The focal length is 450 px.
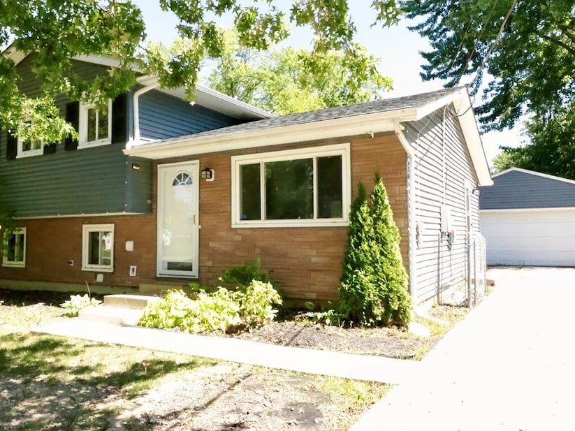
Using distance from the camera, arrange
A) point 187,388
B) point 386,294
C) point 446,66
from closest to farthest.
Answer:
point 187,388
point 386,294
point 446,66

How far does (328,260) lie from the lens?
794 cm

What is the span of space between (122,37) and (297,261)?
4887 millimetres

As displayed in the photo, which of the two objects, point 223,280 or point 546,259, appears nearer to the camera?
point 223,280

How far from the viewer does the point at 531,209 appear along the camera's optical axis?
19794 millimetres

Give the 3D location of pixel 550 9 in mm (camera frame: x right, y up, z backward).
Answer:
(11703, 9184, -20432)

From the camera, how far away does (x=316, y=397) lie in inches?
161

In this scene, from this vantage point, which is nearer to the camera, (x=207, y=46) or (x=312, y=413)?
(x=312, y=413)

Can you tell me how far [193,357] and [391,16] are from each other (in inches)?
180

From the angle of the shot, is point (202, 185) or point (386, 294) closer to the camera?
point (386, 294)

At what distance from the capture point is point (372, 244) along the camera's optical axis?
706cm

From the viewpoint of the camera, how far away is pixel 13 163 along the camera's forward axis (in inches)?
454

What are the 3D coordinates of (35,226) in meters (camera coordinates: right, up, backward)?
(-7.00, -0.31, -12.09)

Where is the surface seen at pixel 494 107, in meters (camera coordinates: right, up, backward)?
(12.44, 6.50, -27.57)

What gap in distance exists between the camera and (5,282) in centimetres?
1262

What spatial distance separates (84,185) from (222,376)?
7.19 metres

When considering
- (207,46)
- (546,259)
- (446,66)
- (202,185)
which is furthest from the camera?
(446,66)

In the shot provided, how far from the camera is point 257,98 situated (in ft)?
104

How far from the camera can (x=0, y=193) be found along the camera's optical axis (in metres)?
11.6

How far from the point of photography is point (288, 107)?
27.5 metres

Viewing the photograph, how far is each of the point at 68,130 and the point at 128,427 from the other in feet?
26.4

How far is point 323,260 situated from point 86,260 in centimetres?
649

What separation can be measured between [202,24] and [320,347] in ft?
14.7
